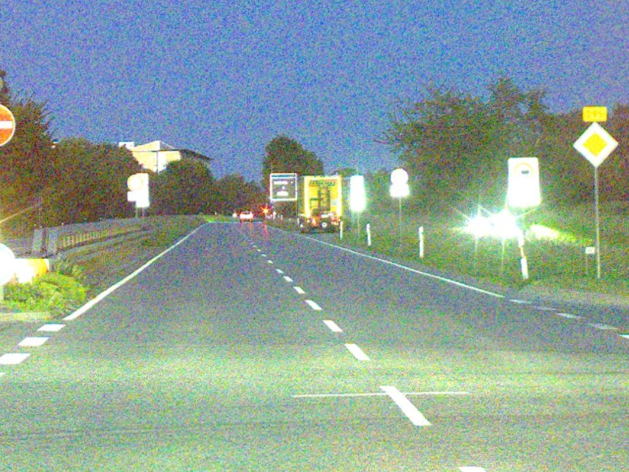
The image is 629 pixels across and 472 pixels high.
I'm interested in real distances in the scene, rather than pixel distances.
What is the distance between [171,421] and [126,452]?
238 centimetres

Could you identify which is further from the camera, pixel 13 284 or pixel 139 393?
pixel 13 284

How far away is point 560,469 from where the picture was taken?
14.9m

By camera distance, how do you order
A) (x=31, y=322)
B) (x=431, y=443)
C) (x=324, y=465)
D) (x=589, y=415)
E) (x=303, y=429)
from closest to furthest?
(x=324, y=465) → (x=431, y=443) → (x=303, y=429) → (x=589, y=415) → (x=31, y=322)

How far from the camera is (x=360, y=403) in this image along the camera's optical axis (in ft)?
65.9

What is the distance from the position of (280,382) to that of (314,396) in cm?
179

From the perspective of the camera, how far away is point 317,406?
1981cm

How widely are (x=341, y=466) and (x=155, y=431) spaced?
8.26 ft

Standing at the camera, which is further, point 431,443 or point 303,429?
point 303,429

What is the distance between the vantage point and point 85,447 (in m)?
16.2

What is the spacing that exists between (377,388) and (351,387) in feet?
1.38

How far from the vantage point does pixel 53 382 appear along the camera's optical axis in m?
22.2

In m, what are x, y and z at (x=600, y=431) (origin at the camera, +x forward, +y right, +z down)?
(17.71, 2.00, 1.36)

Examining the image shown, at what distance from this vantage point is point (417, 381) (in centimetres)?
2271

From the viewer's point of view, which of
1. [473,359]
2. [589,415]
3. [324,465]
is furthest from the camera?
[473,359]

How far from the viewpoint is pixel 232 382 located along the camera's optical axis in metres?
22.3

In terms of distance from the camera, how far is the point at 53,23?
34963 mm

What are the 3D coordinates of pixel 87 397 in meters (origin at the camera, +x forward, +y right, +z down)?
(20.44, -1.85, 1.31)

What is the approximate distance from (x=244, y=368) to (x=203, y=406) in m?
4.76

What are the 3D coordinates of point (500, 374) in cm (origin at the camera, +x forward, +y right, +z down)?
(2371, 175, 130)

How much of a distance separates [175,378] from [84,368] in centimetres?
165

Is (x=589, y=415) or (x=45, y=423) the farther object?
(x=589, y=415)

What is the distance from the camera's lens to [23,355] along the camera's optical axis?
86.0ft
